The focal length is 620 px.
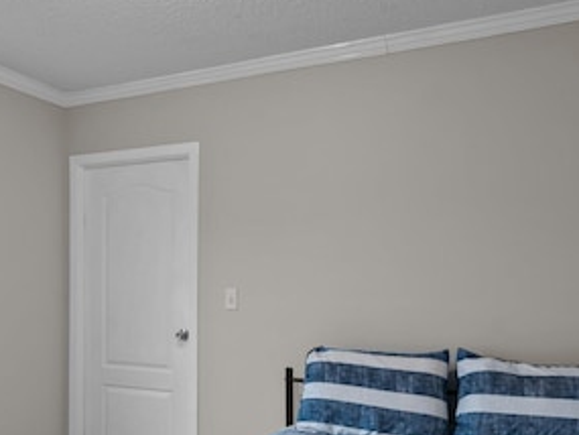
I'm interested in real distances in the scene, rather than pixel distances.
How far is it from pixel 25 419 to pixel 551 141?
3.05 meters

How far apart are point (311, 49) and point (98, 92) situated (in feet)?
4.45

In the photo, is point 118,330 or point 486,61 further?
point 118,330

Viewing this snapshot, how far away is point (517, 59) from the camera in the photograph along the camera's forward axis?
295cm

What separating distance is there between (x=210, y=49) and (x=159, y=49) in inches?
10.1

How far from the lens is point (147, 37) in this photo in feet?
9.78

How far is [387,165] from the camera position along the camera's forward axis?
313 cm

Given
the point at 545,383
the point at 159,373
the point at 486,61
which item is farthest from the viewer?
the point at 159,373

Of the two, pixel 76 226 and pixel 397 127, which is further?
pixel 76 226

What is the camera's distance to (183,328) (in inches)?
137

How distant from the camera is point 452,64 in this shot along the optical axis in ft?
10.0

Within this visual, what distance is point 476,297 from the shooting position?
9.60 feet

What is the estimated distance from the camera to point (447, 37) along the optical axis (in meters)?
3.04

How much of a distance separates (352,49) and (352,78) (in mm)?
136

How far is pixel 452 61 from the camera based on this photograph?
3051mm

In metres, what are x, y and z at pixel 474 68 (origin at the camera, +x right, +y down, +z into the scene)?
(0.82, -0.67, 3.01)

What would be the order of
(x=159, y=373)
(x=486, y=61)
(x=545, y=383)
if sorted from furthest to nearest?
(x=159, y=373) → (x=486, y=61) → (x=545, y=383)

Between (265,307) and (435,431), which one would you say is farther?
(265,307)

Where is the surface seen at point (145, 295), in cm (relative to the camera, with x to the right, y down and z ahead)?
(-87, 47, 361)

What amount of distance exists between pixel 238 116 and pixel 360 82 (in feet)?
2.22

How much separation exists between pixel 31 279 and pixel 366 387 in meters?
2.00

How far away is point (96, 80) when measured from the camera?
356cm

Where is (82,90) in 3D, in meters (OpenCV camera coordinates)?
(-1.28, -0.78, 3.74)
